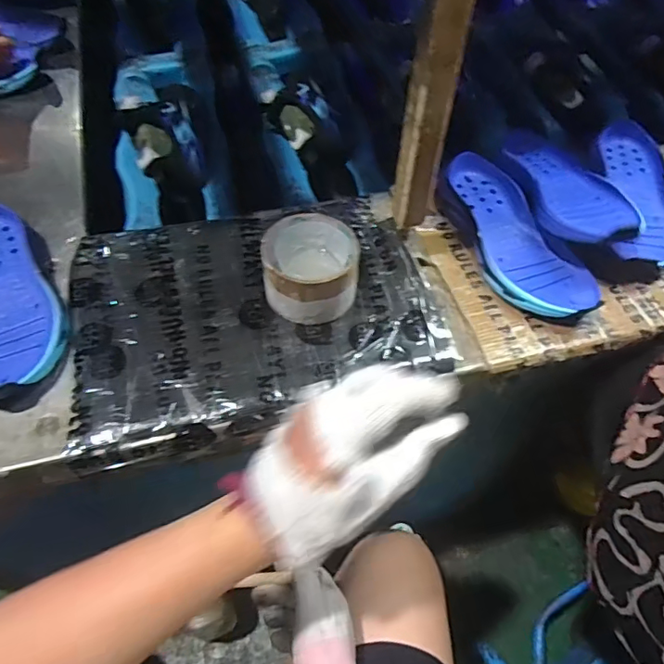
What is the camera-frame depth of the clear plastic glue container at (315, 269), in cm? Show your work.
Opposite edges: (309, 213), (309, 325)
Physical span parallel to the image plane ~ 10.0 cm
Apparent span = 325 - 213 = 112 px
Focal length ~ 540 px
Depth = focal length * physical span / apparent span = 540 * 10.0 / 112 = 48.2 cm
